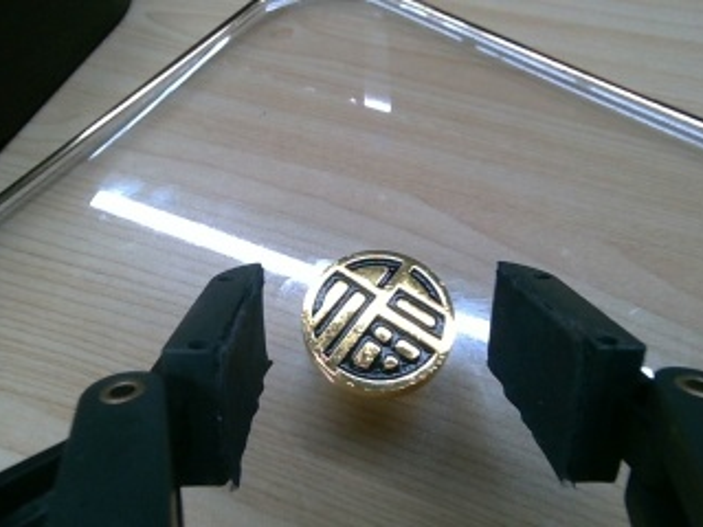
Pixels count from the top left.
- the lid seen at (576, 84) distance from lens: 17 centimetres
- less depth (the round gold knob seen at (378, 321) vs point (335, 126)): The round gold knob seen at (378, 321)
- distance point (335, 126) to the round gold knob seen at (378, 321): 8 centimetres
